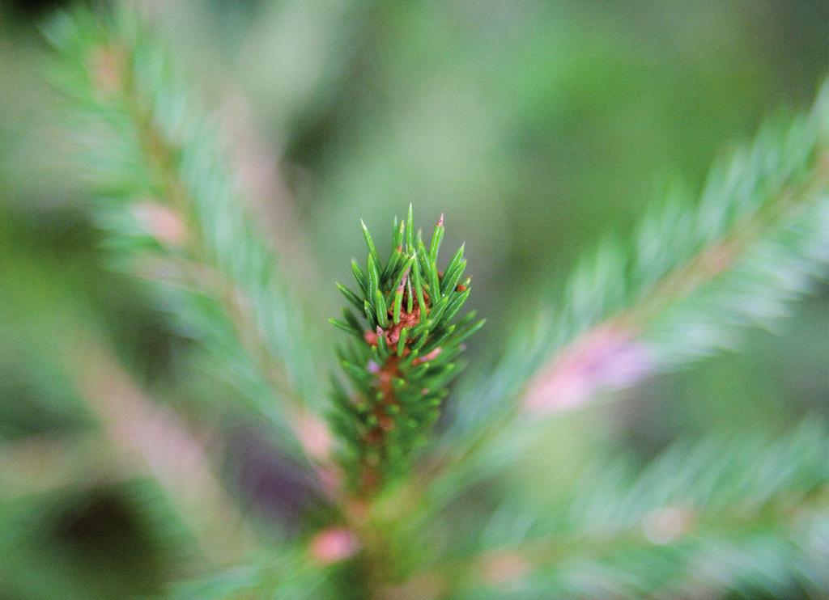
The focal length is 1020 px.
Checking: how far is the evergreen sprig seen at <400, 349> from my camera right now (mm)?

I'd say 168 millimeters.

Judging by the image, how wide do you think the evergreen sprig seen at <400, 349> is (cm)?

Probably around 2.3 centimeters.

